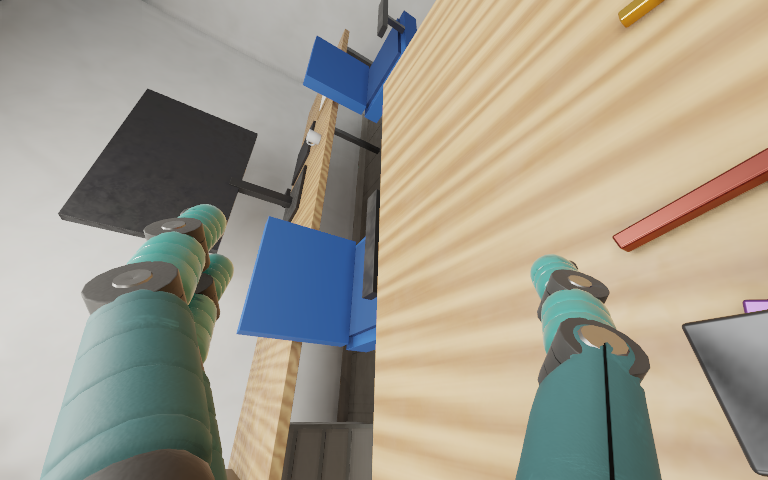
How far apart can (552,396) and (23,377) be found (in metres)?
2.368

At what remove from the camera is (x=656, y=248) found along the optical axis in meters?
0.210

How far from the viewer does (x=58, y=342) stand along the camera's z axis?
5.065 ft

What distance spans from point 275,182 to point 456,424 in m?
2.683

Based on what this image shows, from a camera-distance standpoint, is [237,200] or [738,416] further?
[237,200]

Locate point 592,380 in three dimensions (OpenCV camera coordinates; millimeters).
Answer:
(45, 31, 63)

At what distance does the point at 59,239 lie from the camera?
1.723m

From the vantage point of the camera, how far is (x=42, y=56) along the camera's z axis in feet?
6.906

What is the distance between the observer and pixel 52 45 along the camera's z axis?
2.173 metres

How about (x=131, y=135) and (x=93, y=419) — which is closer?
(x=93, y=419)

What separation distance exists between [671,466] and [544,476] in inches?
8.54

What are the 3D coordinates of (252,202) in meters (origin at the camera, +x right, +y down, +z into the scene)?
(-1.117, -0.319, 2.462)

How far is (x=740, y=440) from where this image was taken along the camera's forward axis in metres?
0.100

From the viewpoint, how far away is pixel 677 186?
8.23 inches

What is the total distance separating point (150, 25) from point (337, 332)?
136.85 inches

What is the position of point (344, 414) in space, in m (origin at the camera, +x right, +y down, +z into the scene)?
(-0.287, 1.268, 2.106)

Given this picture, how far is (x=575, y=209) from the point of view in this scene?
269mm

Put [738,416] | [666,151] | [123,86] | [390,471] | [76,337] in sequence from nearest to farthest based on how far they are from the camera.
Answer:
[738,416] → [666,151] → [390,471] → [76,337] → [123,86]

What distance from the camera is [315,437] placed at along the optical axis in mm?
1482

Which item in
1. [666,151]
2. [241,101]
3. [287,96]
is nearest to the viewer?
[666,151]

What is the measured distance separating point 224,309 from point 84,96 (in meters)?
1.896

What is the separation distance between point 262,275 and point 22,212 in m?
1.828

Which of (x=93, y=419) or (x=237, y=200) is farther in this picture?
(x=237, y=200)
